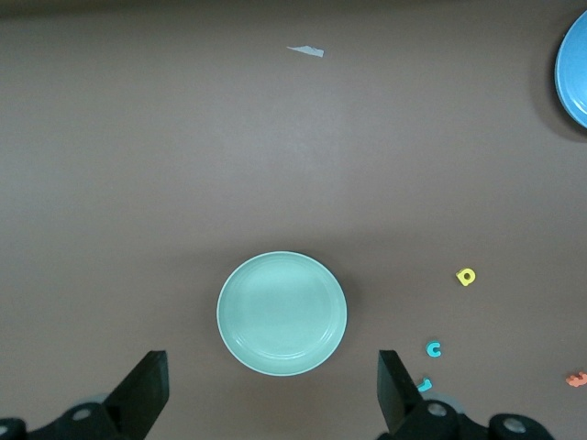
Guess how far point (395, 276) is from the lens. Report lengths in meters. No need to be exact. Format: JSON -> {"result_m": 0.56}
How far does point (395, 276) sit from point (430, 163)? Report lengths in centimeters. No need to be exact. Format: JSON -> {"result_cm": 18}
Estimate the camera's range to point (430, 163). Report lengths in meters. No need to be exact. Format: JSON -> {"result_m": 0.54}
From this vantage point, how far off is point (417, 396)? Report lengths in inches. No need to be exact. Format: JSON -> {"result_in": 4}
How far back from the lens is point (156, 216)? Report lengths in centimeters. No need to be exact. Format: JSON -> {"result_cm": 55}
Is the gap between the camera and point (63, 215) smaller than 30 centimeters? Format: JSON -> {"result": false}
